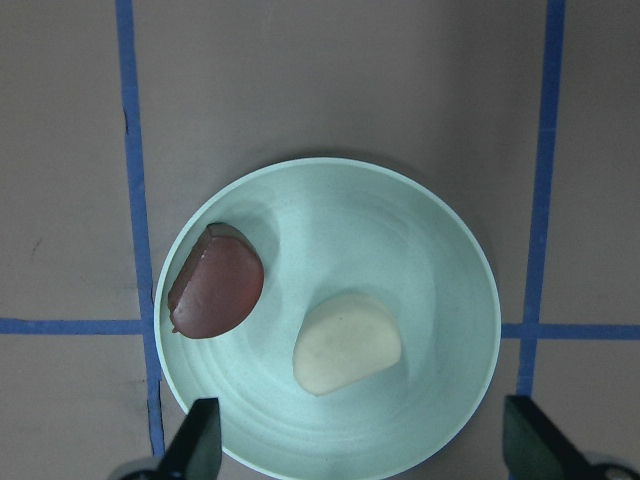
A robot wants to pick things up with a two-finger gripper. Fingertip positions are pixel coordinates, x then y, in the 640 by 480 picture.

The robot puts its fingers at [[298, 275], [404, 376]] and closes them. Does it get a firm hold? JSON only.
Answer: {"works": true}

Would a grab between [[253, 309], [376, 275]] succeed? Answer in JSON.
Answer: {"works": false, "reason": "slips"}

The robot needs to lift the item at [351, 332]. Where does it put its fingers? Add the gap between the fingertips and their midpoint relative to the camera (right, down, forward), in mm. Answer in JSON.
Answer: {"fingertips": [[286, 365], [401, 299]], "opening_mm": 81, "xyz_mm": [11, 56, 278]}

